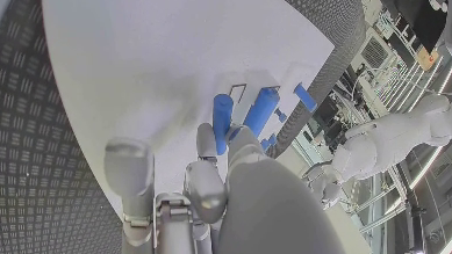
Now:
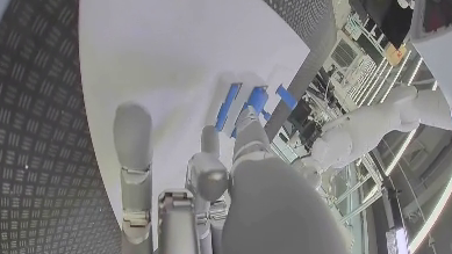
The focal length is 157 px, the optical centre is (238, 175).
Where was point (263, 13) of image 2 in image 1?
[269, 5]
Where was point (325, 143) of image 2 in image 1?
[348, 151]
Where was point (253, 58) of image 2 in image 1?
[262, 56]
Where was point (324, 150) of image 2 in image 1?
[346, 159]
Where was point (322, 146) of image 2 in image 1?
[344, 155]
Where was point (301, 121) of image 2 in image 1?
[327, 120]
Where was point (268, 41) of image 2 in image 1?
[280, 36]
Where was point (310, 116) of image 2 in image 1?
[337, 116]
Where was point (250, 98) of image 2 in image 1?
[257, 100]
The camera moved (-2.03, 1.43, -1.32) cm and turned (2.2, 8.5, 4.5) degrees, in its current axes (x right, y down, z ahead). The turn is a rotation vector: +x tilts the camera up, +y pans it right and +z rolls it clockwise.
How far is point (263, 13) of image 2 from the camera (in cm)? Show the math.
Match in image 1: (269, 5)
Lens distortion: too large to triangulate
Depth ≈ 11.0 cm
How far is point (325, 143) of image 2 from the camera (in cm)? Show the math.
Match in image 1: (348, 151)
Lens distortion: too large to triangulate
Depth ≈ 36.7 cm
